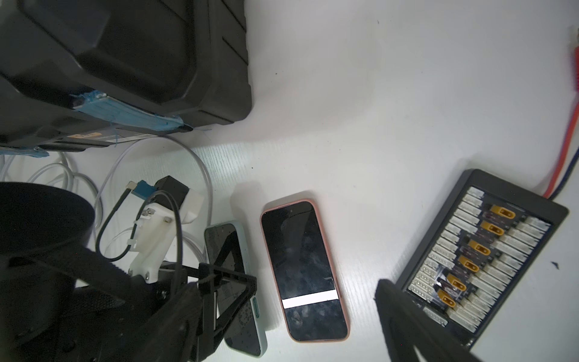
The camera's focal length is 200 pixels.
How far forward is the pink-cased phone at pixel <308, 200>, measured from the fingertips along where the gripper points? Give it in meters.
about 0.136 m
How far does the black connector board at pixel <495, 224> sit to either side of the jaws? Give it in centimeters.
17.5 cm to the right
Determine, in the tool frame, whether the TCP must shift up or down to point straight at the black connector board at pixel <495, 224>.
down
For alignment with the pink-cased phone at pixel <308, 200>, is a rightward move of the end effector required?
yes
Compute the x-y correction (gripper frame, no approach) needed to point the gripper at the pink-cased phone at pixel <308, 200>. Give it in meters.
0.024 m to the right; 0.037 m down
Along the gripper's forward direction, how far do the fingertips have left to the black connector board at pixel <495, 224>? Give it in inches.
about 3.0 in
